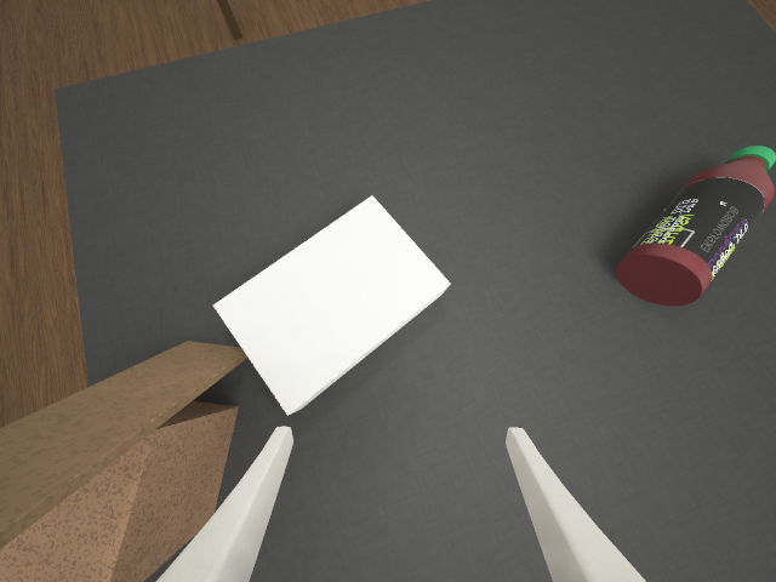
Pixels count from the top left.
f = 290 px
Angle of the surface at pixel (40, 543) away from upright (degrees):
90
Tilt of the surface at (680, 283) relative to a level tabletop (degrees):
90
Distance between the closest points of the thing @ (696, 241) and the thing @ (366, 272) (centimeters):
15.9
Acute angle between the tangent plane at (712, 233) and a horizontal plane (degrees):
6
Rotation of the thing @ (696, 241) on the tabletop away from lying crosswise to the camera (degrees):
45
